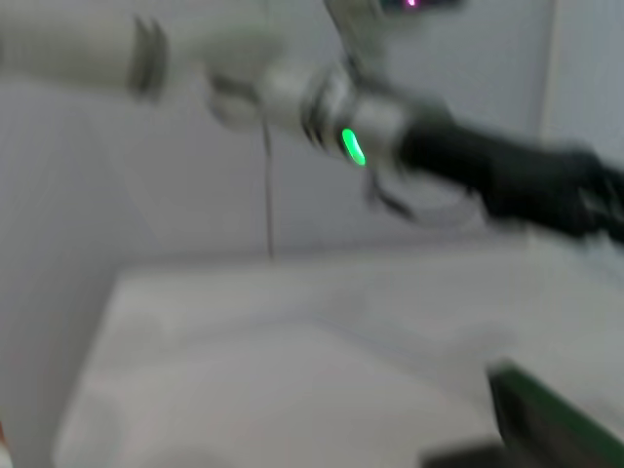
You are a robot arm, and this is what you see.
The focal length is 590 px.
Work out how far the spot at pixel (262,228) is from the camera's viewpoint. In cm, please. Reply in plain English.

About 77.1 centimetres from the camera.

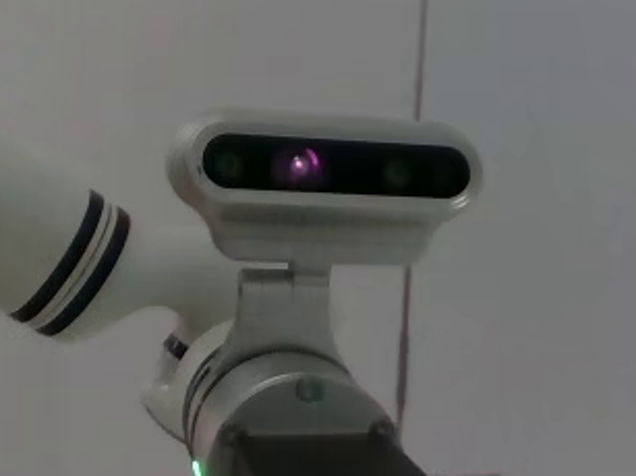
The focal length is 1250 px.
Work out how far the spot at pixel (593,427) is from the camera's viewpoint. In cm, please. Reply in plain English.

About 72.8 centimetres from the camera.

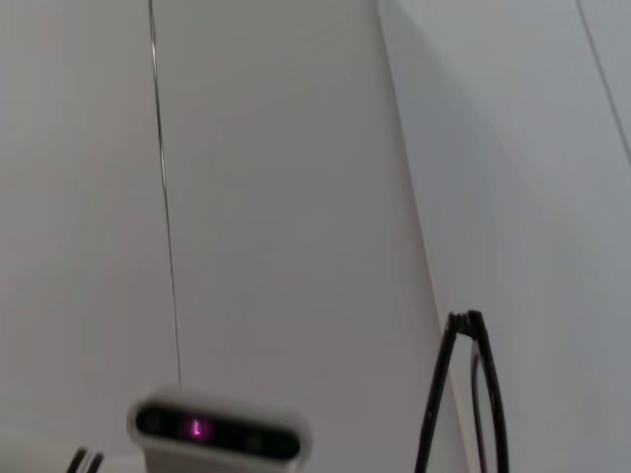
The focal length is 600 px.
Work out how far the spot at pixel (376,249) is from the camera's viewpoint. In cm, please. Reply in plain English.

About 78.1 centimetres from the camera.

